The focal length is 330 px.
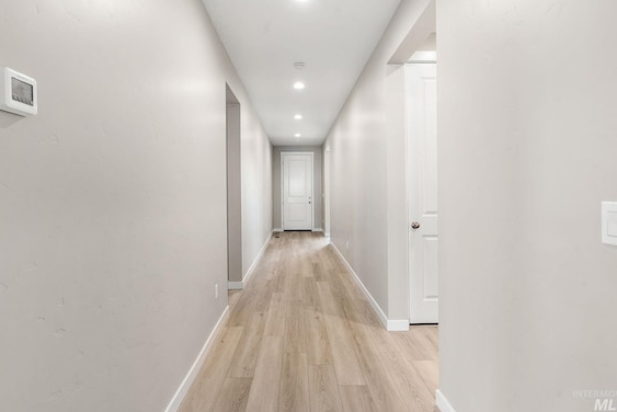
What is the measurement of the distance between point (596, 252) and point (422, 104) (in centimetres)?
222

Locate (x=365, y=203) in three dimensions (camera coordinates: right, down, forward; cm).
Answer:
(63, -4, 369)

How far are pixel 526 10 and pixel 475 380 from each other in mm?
1415

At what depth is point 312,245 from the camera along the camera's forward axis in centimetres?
711

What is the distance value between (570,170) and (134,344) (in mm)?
1600

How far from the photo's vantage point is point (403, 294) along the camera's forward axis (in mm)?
2803

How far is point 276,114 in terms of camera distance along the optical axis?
5.66 m

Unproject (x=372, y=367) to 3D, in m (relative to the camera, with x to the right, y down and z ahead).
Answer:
(0.41, 1.05, 2.22)

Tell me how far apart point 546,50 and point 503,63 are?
0.21 meters

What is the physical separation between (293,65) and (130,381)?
310cm

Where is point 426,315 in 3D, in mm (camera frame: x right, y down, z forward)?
(1016, 935, 2913)

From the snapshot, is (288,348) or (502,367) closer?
(502,367)

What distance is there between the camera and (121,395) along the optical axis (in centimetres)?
121

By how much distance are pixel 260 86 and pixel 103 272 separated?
3.48m

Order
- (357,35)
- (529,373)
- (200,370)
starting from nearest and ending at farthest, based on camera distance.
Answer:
(529,373) < (200,370) < (357,35)

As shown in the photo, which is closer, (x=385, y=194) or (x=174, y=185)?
(x=174, y=185)

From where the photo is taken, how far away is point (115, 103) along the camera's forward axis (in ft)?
3.84

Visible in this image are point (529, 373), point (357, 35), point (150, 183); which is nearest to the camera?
point (529, 373)

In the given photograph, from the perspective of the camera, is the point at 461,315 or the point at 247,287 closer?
the point at 461,315

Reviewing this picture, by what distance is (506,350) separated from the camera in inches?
48.0

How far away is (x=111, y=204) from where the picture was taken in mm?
1152

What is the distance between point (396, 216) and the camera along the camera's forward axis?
276cm

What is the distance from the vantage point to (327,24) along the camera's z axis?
2603 mm
